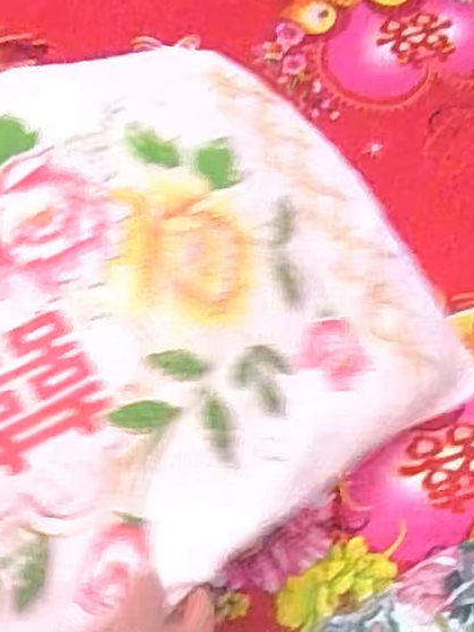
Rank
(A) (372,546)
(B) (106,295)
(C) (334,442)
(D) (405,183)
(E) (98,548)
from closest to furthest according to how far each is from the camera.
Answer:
(E) (98,548)
(B) (106,295)
(C) (334,442)
(A) (372,546)
(D) (405,183)

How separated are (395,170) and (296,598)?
0.49 m

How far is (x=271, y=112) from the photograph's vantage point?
0.70m

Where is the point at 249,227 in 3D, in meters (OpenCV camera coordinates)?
(0.010, -0.070, 0.611)

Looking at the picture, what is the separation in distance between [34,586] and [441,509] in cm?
37.4

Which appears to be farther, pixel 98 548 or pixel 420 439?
pixel 420 439

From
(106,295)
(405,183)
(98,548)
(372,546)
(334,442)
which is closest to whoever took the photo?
(98,548)

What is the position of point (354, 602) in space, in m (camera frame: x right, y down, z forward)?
(0.099, 0.242, 0.611)

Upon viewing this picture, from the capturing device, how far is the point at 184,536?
48.1 centimetres

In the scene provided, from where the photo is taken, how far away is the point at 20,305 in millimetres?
491

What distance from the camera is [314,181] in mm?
684

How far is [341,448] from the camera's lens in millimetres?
583

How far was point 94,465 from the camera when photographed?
0.47 meters

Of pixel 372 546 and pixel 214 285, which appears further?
pixel 372 546

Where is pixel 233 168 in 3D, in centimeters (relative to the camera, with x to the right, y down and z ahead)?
(-0.3, -12.1, 62.9)

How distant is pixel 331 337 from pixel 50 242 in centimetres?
24.0

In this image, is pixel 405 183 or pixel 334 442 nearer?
pixel 334 442

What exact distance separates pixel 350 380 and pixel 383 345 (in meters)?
0.06

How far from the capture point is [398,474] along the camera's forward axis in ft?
2.21

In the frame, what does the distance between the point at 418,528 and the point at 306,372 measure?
18.9 cm

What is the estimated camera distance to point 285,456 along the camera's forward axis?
0.55 metres

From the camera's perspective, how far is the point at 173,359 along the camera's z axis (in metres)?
0.52

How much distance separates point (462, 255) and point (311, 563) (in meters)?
0.41
